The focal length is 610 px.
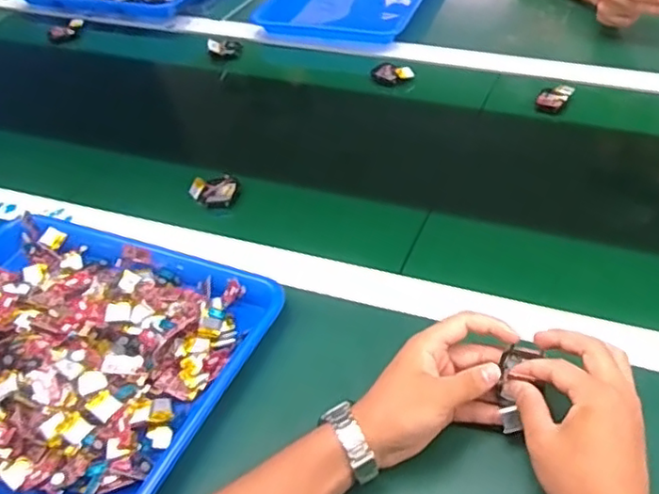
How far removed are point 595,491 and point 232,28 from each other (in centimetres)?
87.5

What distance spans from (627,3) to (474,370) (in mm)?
604

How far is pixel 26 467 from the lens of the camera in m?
0.522

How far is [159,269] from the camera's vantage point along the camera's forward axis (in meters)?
0.638

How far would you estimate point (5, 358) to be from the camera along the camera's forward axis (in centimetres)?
55.4

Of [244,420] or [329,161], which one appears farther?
[329,161]

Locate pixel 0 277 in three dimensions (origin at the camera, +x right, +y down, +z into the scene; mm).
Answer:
(-288, 26, 636)

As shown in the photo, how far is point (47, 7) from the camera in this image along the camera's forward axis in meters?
1.141

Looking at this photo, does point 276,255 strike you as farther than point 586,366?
Yes

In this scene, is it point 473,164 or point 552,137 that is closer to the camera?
point 552,137

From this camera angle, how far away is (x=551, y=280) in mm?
620

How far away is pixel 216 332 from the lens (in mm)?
575

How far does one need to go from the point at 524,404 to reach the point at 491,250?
0.789 feet

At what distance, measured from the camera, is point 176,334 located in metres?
0.561

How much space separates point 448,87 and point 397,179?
55.2cm

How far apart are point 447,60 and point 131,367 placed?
56.4cm

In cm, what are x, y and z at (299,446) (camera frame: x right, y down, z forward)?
(-1.6, 13.7, 44.1)

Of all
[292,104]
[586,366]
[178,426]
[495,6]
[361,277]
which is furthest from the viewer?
[292,104]

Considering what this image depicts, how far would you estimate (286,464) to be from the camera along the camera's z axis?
1.420 feet

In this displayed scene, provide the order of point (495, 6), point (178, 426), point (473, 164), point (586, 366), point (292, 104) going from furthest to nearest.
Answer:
point (292, 104), point (473, 164), point (495, 6), point (178, 426), point (586, 366)

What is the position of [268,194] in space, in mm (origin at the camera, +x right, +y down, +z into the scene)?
(-62, -61, 729)

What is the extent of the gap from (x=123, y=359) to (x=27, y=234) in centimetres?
21.1

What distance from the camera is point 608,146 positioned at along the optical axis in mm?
1046
